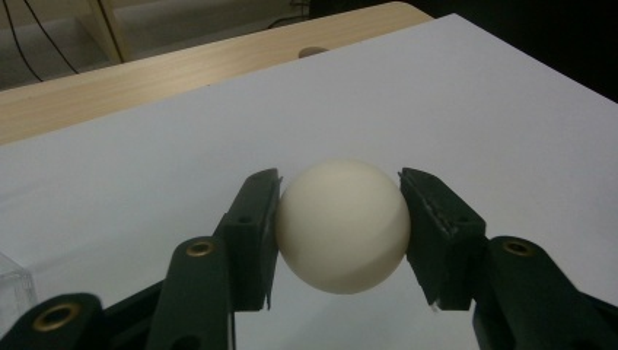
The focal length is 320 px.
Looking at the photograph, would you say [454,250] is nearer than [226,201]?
Yes

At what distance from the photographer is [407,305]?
19.8 cm

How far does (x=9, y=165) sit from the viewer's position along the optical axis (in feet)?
0.729

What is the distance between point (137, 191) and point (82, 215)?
1.40 inches

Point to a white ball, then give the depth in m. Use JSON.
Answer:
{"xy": [343, 226], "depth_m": 0.078}

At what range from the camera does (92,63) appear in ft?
4.473

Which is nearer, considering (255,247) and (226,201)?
(255,247)

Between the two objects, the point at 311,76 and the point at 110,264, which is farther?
the point at 311,76

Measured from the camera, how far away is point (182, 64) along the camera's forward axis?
0.351 meters

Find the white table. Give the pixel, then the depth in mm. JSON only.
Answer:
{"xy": [510, 108], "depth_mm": 345}

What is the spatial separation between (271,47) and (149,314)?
15.01 inches

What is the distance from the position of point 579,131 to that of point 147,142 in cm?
42.5

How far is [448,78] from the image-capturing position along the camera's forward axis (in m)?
0.367

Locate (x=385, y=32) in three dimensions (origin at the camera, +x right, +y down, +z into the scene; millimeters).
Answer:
(111, -208, 459)

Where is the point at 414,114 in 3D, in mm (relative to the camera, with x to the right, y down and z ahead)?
(106, -61, 317)

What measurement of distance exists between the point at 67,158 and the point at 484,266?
0.274 m

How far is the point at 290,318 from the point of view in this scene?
7.27 inches

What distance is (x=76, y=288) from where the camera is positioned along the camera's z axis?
0.180 meters

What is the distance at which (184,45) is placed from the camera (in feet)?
5.078
